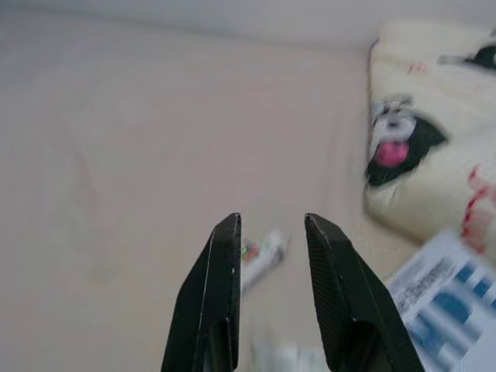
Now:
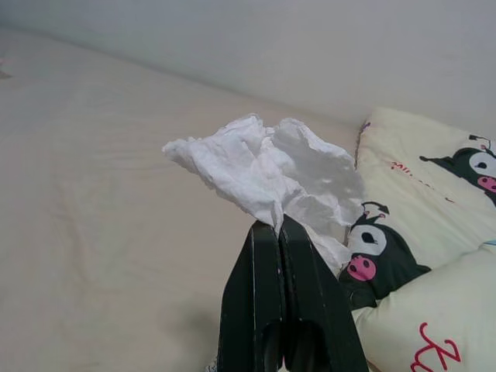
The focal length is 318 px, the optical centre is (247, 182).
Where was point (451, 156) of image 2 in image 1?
[473, 57]
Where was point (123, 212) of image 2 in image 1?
[131, 140]
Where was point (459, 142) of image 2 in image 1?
[477, 41]
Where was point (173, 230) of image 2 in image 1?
[185, 149]
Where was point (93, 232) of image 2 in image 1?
[102, 159]
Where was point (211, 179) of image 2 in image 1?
moved
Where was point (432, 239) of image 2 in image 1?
[465, 119]
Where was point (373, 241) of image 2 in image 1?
[399, 129]
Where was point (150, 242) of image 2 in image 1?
[162, 161]
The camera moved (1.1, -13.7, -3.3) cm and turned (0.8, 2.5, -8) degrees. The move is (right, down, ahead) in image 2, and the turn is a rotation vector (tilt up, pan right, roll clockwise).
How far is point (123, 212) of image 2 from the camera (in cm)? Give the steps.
Same point in image 1: (131, 140)
Lens distortion: small
Corrected for the turn = (131, 140) rotated by (-0.8, -2.5, 8) degrees = (122, 127)
Shift in y = 127 - 212 = -85 px
Pixels from centre = 127 - 182 = -55 px
Depth = (focal length · move down - pixels from centre · move ahead) / shift = (318 · (-13.7) - (-55) · (-3.3)) / (-85) = (-4356.6 - 181.5) / (-85) = -4538.1 / (-85) = 53.4 cm
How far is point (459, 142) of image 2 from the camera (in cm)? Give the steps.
Same point in image 1: (477, 41)
Lens distortion: small
Corrected for the turn = (477, 41) rotated by (-0.8, -2.5, 8) degrees = (472, 82)
Shift in y = 82 - 142 = -60 px
Pixels from centre = 82 - 182 = -100 px
Depth = (focal length · move down - pixels from centre · move ahead) / shift = (318 · (-13.7) - (-100) · (-3.3)) / (-60) = (-4356.6 - 330) / (-60) = -4686.6 / (-60) = 78.1 cm
